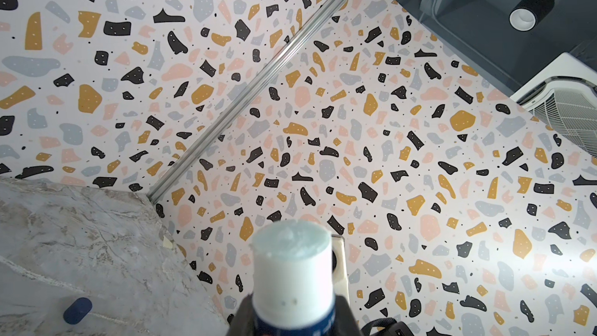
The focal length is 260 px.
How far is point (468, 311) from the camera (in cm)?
63.0
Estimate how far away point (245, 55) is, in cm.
71.6
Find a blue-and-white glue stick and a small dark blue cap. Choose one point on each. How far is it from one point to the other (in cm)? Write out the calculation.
Blue-and-white glue stick: at (293, 293), depth ≈ 7.2 cm
Small dark blue cap: at (80, 307), depth ≈ 39.0 cm
Offset across the image ≈ 36.3 cm
Depth offset = 39.0 − 7.2 = 31.8 cm
Total distance = √(offset across the image² + depth offset²) = √(36.3² + 31.8²) = 48.3 cm
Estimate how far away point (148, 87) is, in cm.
57.9
